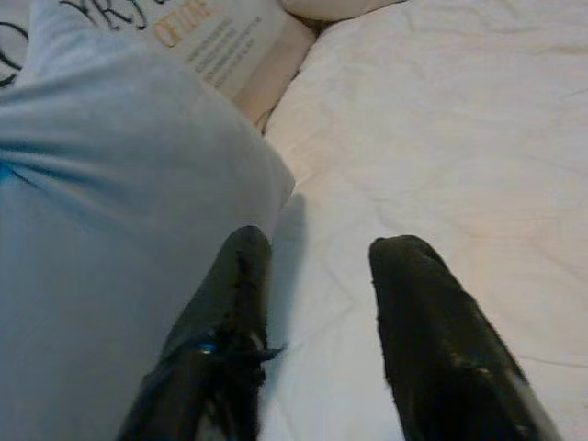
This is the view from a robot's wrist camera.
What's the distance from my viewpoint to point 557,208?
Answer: approx. 12.0 in
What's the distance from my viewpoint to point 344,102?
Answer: approx. 25.1 in
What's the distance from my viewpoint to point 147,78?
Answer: approx. 11.0 in
